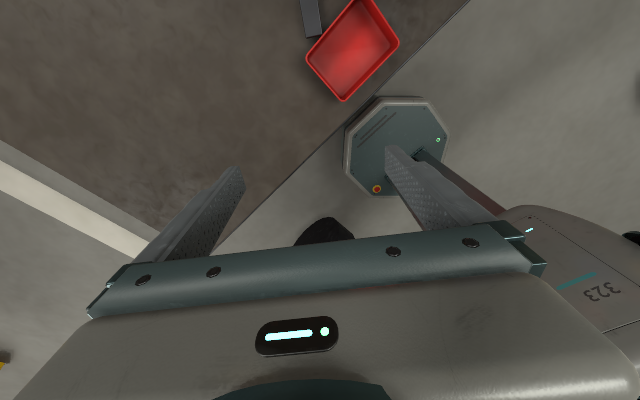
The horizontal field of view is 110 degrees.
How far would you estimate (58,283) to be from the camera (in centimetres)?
200.5

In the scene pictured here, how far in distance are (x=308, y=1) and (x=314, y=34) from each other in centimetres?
4.4

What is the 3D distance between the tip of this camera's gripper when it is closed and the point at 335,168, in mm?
1342

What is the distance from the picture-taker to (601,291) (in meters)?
0.312

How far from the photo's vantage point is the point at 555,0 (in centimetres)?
112.0

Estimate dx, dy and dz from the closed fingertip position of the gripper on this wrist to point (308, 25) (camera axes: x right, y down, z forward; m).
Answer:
(-0.013, -0.265, 0.177)

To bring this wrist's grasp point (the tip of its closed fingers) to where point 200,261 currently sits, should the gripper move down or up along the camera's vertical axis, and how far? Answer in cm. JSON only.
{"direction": "down", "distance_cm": 5.0}

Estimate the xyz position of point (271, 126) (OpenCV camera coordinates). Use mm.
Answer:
(-101, -153, 475)

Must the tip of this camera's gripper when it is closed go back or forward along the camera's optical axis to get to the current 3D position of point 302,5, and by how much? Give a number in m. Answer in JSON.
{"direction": "forward", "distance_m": 0.164}

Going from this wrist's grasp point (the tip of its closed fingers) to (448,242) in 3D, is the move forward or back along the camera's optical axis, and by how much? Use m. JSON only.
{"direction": "back", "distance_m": 0.134}

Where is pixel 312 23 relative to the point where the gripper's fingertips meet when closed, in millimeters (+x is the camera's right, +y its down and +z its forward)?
(-6, -267, 176)

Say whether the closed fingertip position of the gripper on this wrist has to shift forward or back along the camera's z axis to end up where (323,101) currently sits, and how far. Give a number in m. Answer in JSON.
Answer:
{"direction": "forward", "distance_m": 0.247}

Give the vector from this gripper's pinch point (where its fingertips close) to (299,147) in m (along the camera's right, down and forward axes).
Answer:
(-0.038, -0.086, 0.292)

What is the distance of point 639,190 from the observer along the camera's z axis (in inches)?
66.03

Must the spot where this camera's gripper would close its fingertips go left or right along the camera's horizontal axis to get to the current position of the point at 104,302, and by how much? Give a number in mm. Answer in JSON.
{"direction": "left", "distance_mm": 59}

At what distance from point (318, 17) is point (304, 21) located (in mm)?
24

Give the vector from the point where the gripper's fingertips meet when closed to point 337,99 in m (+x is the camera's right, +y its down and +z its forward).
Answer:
(0.041, -0.171, 0.246)

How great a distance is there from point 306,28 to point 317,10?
0.030 m

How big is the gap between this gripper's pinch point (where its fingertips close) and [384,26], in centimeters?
32.4

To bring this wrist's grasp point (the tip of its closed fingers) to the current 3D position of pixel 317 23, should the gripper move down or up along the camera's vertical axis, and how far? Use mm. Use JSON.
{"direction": "up", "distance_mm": 267}
